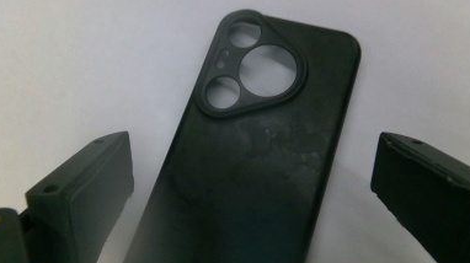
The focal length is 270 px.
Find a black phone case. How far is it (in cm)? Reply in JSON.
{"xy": [228, 220], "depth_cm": 12.3}
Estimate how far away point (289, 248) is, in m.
0.116
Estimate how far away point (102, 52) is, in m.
0.173
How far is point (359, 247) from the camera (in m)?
0.122
